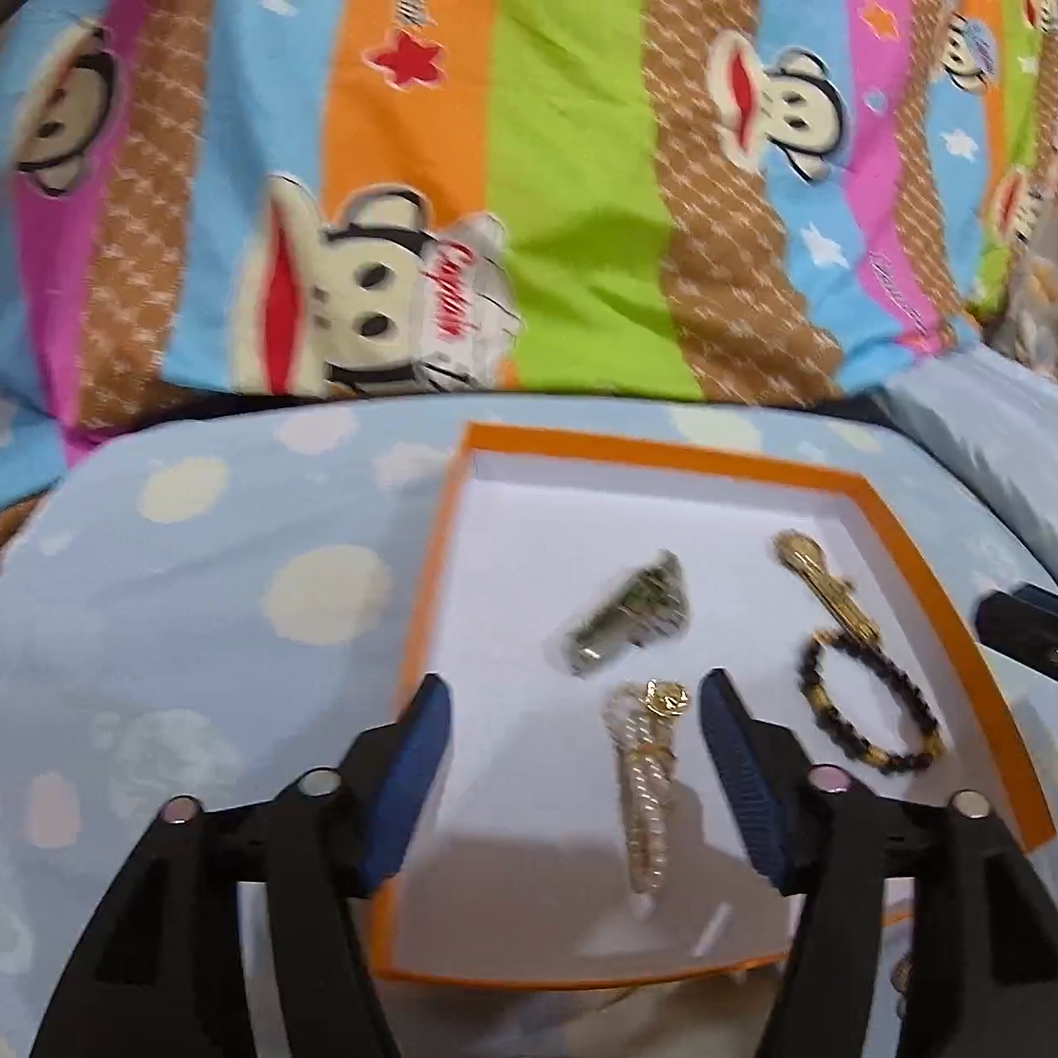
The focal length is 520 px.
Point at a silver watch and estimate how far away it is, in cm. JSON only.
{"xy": [628, 623], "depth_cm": 17.6}
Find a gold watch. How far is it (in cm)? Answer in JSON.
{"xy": [819, 582], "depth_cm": 21.2}
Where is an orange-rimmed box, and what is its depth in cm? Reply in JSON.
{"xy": [898, 536], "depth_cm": 21.1}
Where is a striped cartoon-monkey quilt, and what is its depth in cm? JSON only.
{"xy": [572, 210], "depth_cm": 33.8}
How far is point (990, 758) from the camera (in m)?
0.14
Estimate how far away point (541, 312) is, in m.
0.37
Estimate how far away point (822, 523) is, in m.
0.25
